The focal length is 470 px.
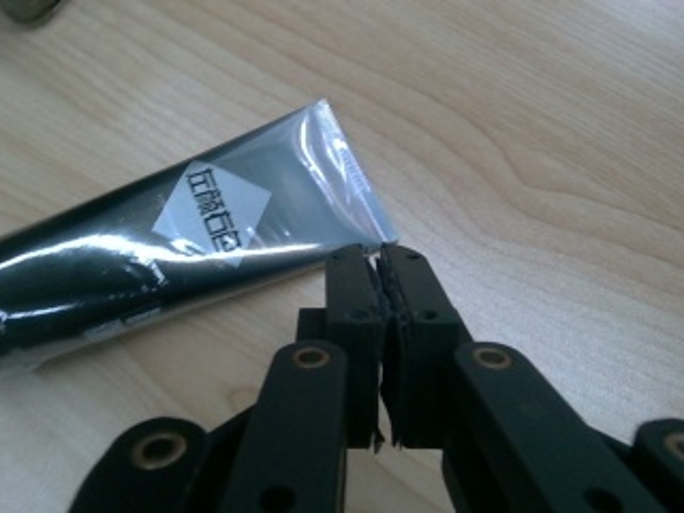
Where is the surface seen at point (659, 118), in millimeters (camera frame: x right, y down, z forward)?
(121, -53, 178)

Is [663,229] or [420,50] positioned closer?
[663,229]

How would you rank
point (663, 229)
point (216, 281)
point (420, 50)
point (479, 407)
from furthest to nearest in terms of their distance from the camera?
point (420, 50) → point (663, 229) → point (216, 281) → point (479, 407)

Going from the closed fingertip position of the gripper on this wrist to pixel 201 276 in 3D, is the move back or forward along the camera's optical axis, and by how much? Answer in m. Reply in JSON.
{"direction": "forward", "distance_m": 0.032}

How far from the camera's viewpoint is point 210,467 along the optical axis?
0.181 ft

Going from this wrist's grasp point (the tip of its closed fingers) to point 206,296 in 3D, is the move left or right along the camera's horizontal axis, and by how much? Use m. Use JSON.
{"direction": "left", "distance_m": 0.050}

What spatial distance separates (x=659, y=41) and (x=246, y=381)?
0.207 meters

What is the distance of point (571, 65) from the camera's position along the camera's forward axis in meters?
0.185

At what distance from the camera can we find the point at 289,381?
65 mm

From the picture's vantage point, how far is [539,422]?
58mm

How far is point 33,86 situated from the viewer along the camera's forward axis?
0.617 feet

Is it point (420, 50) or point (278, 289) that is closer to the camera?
point (278, 289)

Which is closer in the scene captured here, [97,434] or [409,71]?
[97,434]

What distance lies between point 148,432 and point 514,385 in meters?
0.049

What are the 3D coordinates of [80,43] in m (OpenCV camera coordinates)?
(-0.111, -0.090, 0.193)

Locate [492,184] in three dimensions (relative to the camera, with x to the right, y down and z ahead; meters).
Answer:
(0.056, -0.026, 0.172)

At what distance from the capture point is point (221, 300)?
0.533ft

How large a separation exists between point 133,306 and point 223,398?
4.2cm

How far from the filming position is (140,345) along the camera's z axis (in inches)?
6.26

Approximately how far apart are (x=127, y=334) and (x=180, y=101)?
0.093 meters

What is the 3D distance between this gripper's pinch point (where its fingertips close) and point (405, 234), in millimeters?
60

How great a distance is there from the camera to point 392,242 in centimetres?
16.5

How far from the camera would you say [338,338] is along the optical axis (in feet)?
0.251

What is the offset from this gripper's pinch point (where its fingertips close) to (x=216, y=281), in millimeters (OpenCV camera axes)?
(-46, 1, 34)

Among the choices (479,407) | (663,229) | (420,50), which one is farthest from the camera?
(420,50)

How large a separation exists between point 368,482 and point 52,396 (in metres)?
0.110

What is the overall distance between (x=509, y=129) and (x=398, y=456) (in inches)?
4.93
